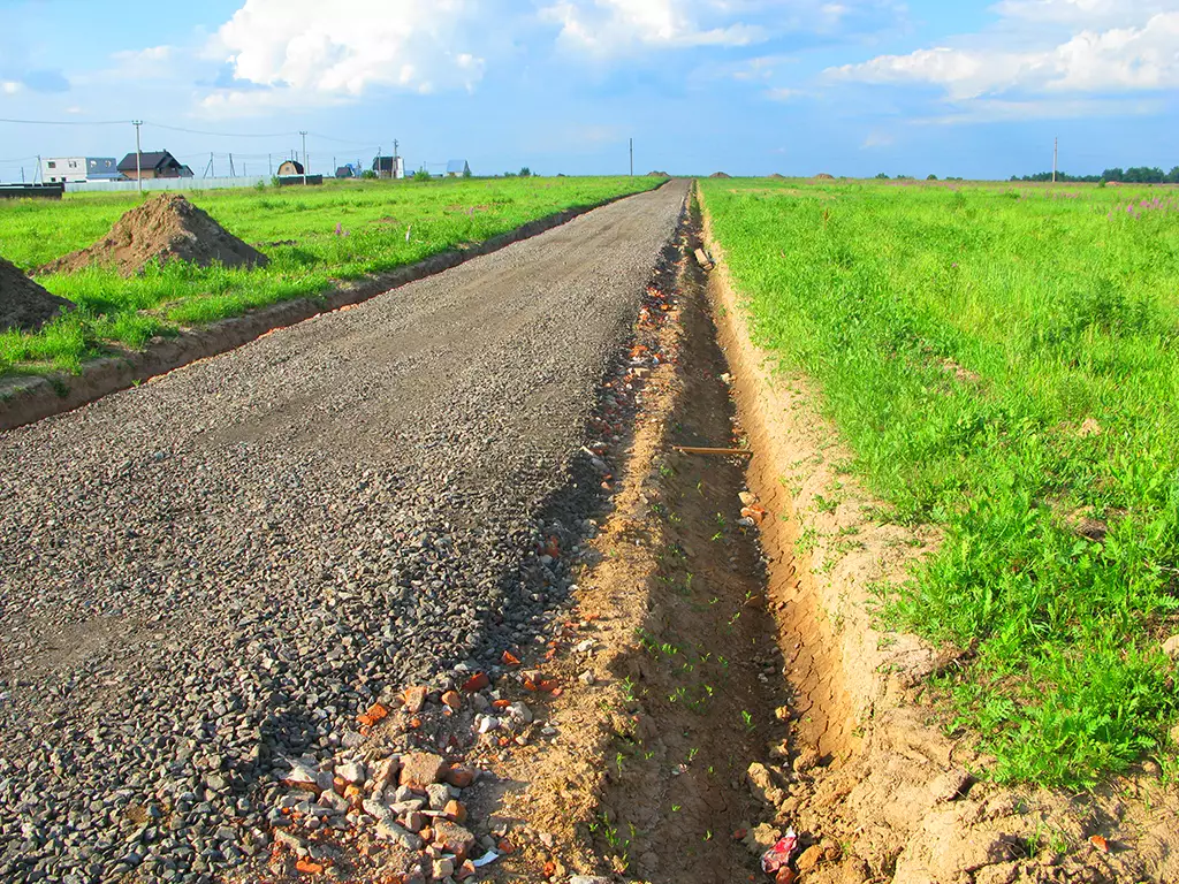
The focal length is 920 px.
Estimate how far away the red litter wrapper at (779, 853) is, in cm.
367.6
